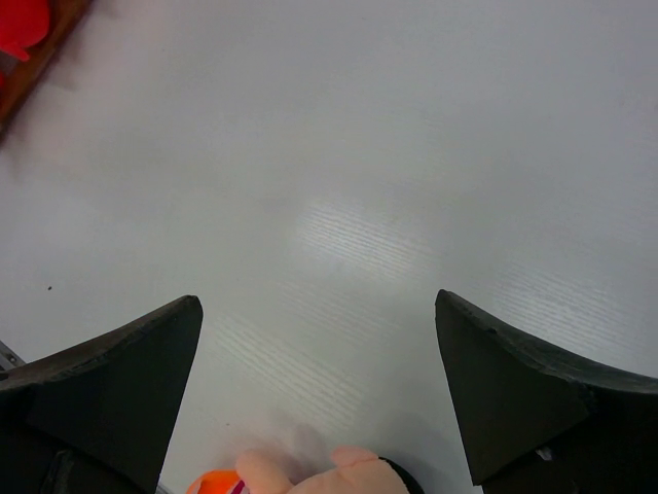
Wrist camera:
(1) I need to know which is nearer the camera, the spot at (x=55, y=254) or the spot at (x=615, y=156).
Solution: spot at (x=615, y=156)
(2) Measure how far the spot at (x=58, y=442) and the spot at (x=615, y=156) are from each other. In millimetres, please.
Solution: 329
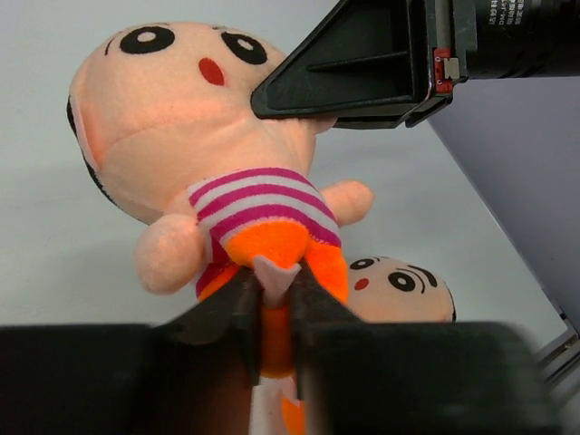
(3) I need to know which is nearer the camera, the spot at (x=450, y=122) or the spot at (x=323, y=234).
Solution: spot at (x=323, y=234)
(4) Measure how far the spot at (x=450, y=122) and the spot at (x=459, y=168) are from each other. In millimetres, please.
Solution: 95
